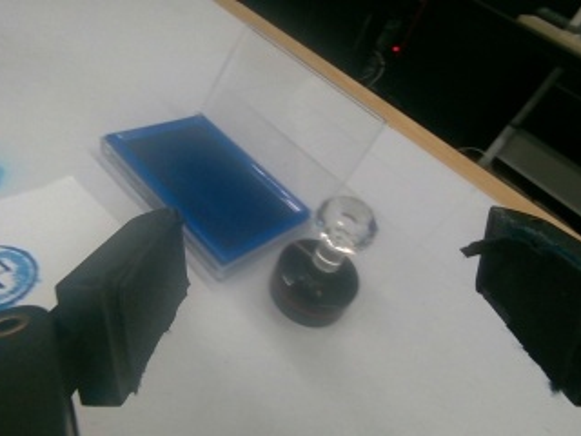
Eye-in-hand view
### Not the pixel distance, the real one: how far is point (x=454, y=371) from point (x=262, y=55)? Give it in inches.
10.3 in.

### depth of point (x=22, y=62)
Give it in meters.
0.335 m.

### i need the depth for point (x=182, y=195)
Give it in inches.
10.3 in.

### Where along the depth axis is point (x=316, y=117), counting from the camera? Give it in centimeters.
29.2 cm.

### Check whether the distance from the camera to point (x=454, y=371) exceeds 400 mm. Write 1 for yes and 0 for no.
0

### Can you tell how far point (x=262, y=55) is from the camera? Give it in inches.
12.0 in.

